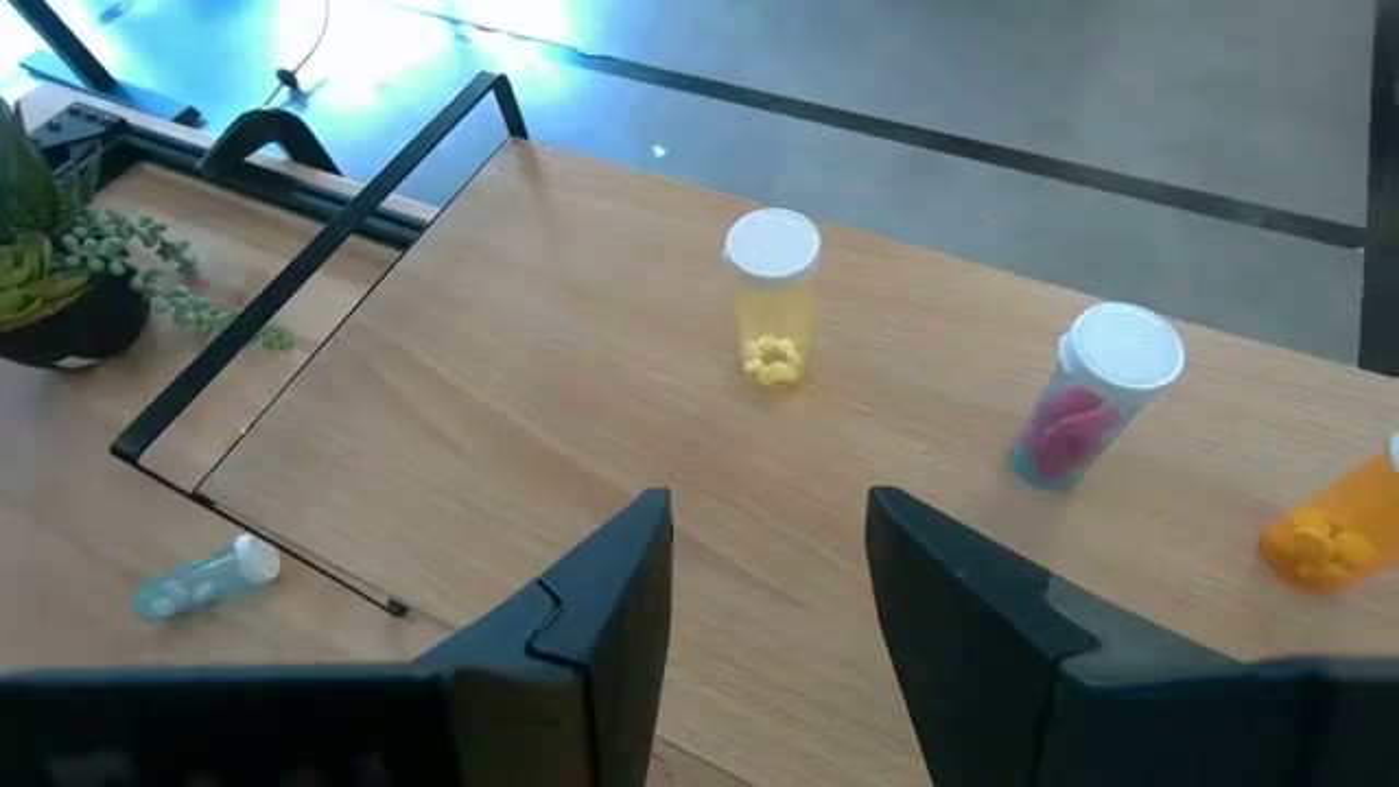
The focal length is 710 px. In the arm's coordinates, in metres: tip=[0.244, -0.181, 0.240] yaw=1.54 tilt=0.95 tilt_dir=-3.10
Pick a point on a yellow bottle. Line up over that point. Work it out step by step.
Yellow bottle: at (770, 296)
Where the gripper would land: (791, 671)
Gap right in the image ≈ 0.001 m
Gap up in the image ≈ 0.091 m
Image right, in the arm's axes = (cos(yaw), sin(yaw)) = (cos(1.54), sin(1.54)) = (0.031, 1.000)
Image up, in the arm's axes = (-sin(yaw), cos(yaw)) = (-1.000, 0.031)
Move = gap right × image right + gap up × image up = 0.001 × (0.031, 1.000) + 0.091 × (-1.000, 0.031) = (-0.091, 0.004) m
New position = tip + move = (0.244, -0.181) + (-0.091, 0.004) = (0.153, -0.177) m
Length of the move = √((-0.091)² + 0.004²) = 0.091 m
Lined up before moving (within 0.02 m)? 0.091 ≥ 0.02, so no
